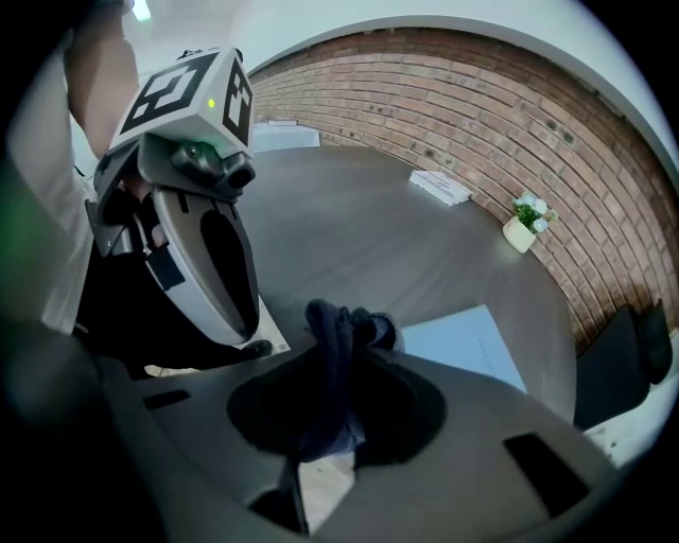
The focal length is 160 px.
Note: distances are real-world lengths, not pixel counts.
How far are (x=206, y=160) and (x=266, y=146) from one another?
43.29 inches

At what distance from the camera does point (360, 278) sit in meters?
0.199

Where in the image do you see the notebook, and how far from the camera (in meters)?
[467, 343], 0.150 meters

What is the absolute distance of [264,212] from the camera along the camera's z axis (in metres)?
0.255

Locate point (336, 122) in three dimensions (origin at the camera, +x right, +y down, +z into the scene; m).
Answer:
(-0.011, -0.957, 0.826)

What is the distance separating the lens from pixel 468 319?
171 millimetres

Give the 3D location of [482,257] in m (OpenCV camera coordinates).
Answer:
(0.315, -0.027, 0.282)

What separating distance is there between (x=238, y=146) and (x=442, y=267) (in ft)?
0.980

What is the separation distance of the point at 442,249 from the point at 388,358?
0.887 ft

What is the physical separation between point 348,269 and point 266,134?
43.69 inches

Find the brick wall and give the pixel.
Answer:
[509, 117]

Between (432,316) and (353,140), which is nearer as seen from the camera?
(432,316)

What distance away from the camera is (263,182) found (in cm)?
32.4

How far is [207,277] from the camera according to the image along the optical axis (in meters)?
0.074

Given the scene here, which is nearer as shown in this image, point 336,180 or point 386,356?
point 386,356

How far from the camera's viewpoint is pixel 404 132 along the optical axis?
58.7 cm

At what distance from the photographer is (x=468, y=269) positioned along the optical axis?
247 mm

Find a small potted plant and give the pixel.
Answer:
(525, 223)

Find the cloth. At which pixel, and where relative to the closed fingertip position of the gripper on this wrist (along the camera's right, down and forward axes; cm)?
(336, 351), offset (0.6, -0.3, -1.5)

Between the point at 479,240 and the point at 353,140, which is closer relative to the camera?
the point at 479,240

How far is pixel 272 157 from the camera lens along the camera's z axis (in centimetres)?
44.5
